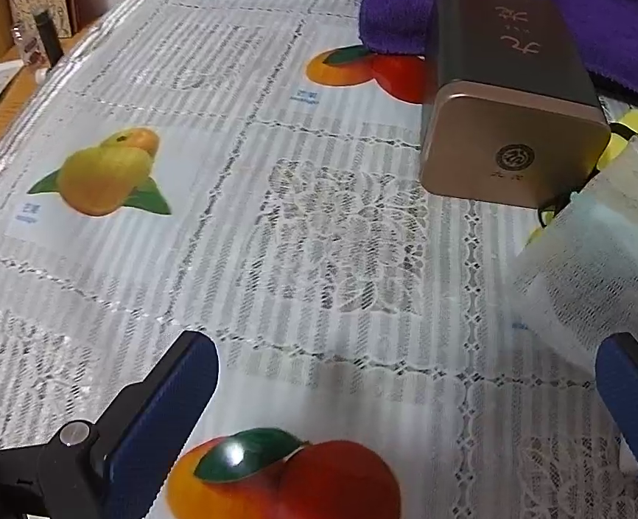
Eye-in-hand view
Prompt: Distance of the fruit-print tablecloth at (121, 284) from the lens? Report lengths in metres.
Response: around 0.190 metres

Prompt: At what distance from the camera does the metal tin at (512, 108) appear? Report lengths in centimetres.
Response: around 16.4 centimetres

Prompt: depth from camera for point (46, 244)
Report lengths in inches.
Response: around 7.9 inches

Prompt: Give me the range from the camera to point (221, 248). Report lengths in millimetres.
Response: around 201 millimetres

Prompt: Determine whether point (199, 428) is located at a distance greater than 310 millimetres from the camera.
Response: nope

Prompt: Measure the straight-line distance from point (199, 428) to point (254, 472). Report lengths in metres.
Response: around 0.026 metres

